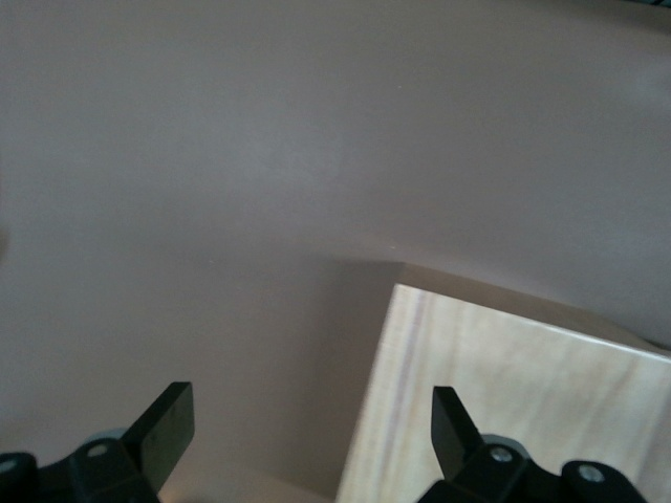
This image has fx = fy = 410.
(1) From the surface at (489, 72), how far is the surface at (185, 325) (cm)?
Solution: 61.9
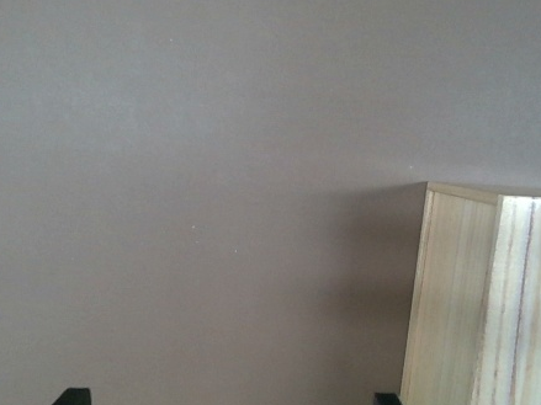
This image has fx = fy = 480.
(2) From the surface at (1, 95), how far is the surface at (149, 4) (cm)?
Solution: 22.8
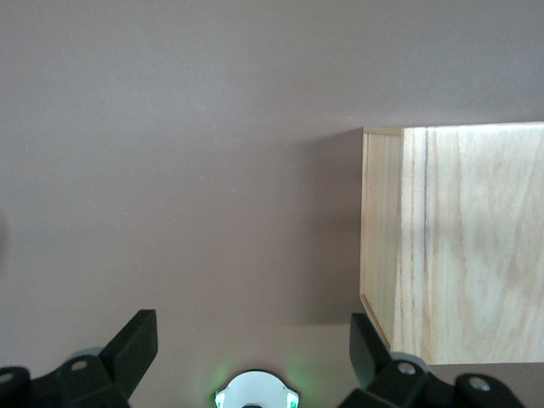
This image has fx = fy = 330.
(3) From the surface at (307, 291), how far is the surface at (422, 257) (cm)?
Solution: 29.7
